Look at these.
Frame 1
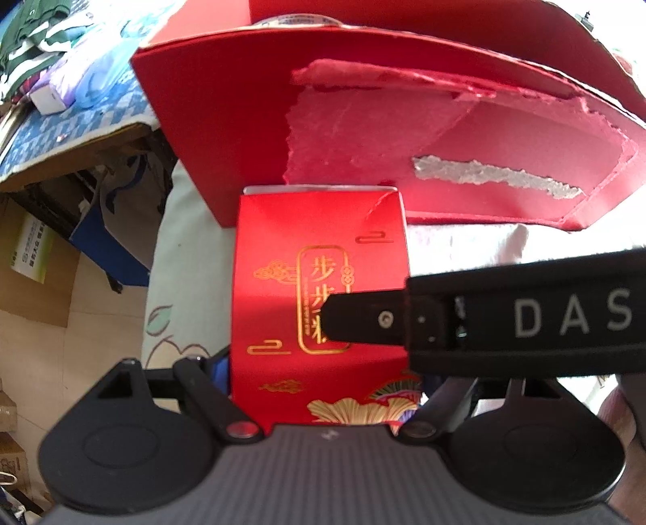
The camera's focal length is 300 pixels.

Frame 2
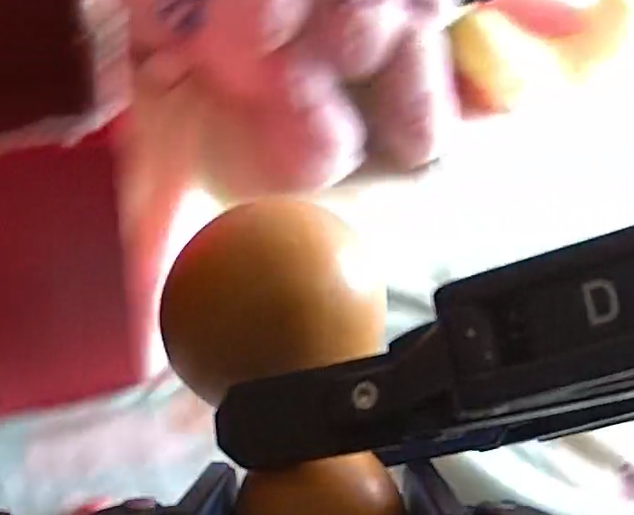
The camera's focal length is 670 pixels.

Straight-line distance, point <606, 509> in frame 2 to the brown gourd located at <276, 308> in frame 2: 183 mm.
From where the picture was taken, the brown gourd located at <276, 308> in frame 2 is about 132 mm away.
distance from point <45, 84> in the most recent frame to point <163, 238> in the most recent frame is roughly 121 mm
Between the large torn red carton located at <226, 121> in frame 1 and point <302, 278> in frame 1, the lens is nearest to the large torn red carton located at <226, 121> in frame 1.
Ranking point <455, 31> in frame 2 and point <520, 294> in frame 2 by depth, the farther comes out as point <455, 31> in frame 2.
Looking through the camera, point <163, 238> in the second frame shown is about 272 mm away.
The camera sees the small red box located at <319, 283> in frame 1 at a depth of 120 mm.
